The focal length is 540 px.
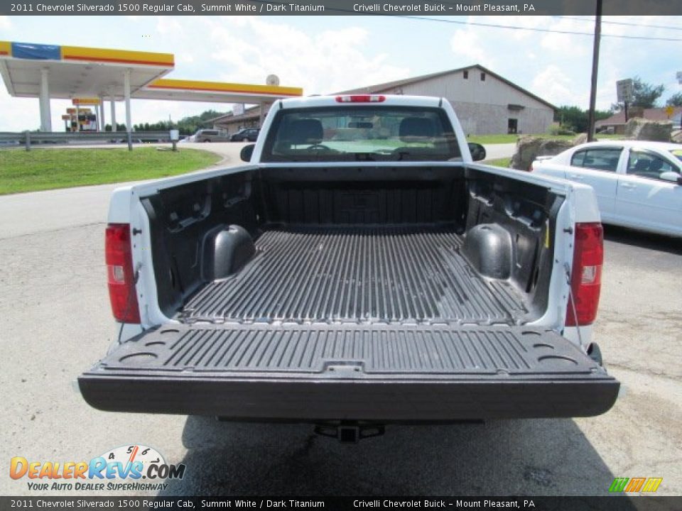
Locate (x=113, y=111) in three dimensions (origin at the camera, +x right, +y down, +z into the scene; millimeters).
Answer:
(-18196, -11554, 42875)

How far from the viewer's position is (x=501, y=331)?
102 inches

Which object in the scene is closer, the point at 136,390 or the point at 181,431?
the point at 136,390

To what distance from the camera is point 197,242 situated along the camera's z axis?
3.45m

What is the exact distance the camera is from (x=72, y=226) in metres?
10.2

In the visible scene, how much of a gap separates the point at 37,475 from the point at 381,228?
127 inches

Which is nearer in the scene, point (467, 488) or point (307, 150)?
point (467, 488)

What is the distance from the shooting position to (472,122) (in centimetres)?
6331

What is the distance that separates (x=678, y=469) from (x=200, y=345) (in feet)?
8.94

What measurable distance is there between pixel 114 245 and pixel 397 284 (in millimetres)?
1724

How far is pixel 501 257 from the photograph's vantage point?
11.2 feet

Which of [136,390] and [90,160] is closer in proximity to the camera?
[136,390]

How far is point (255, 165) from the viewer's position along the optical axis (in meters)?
4.93

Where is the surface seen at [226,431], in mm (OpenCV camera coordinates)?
(-739, 1132, 3455)

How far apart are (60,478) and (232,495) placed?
1021 mm

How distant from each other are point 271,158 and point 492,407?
3.55 metres

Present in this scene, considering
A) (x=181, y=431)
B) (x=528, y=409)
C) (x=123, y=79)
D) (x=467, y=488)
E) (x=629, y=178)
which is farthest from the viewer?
(x=123, y=79)

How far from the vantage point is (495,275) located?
3391 millimetres

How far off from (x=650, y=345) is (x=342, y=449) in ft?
10.3

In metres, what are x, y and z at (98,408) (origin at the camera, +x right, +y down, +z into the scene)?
(-1.01, 0.63, 2.22)

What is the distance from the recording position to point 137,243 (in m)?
2.65

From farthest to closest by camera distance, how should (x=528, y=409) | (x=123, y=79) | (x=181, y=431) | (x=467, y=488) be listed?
(x=123, y=79), (x=181, y=431), (x=467, y=488), (x=528, y=409)

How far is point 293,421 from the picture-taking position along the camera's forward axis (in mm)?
2324
